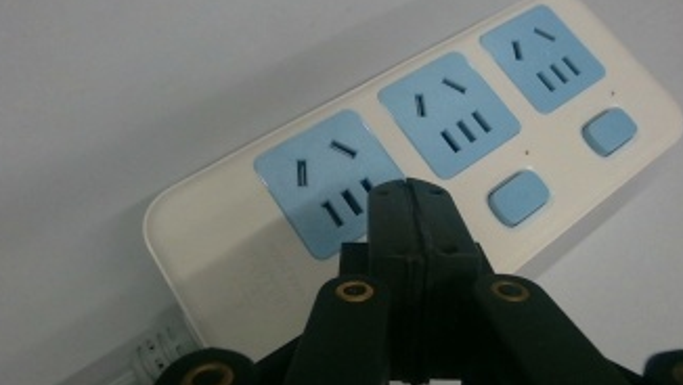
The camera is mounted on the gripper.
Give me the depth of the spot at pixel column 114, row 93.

160 millimeters.

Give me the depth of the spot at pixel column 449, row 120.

135 millimeters.

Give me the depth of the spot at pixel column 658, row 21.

199 millimeters.

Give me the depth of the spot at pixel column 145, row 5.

173 millimeters.

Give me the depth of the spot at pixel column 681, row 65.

191 millimeters.

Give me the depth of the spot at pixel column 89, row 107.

157 millimeters.

